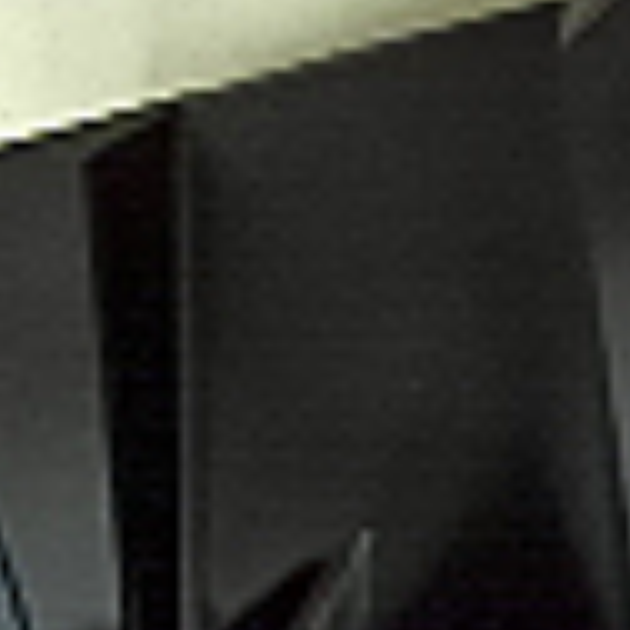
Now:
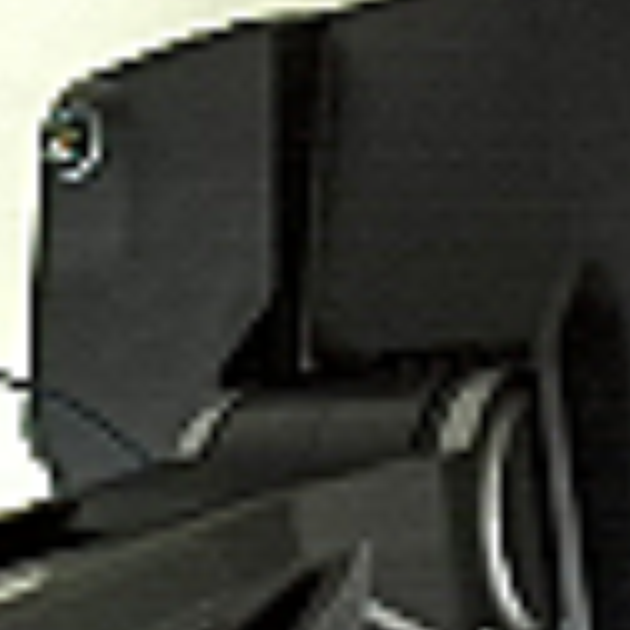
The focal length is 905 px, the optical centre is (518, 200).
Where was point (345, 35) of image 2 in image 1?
[211, 145]
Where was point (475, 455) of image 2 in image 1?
out of view
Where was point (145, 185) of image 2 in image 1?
out of view
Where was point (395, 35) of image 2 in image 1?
[295, 149]
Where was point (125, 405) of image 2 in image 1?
out of view
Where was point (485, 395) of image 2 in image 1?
out of view
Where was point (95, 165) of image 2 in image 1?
out of view
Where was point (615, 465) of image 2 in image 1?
out of view
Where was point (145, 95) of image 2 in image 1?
out of view
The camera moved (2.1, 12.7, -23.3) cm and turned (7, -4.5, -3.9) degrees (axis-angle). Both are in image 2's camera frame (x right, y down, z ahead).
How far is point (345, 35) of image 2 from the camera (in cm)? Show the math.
In image 1: (211, 145)
Lens distortion: small
With the camera's turn undone = (211, 145) rotated by (-7, 4.5, 3.9) degrees = (289, 238)
Parallax in y = 238 - 35 = 203 px
Pixels from centre = 238 - 200 = 38 px
Depth = (focal length · move down - pixels from centre · move ahead) / parallax = (905 · 12.7 - 38 · (-23.3)) / 203 = (11493.5 - (-885.4)) / 203 = 12378.9 / 203 = 61.0 cm
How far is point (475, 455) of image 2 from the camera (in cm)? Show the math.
In image 1: out of view, so can't triangulate
Estimated depth ≈ 37.4 cm
